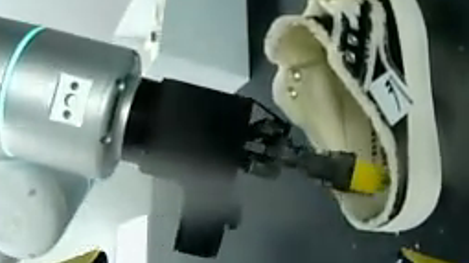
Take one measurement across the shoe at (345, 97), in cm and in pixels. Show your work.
Real span ≈ 12.6 cm
Opposite edges: (278, 105), (430, 88)
Span in pixels = √((430 - 278)² + (105 - 88)²) = 153 px
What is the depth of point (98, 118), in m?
0.22
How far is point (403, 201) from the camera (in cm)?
25.7
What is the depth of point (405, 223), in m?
0.27
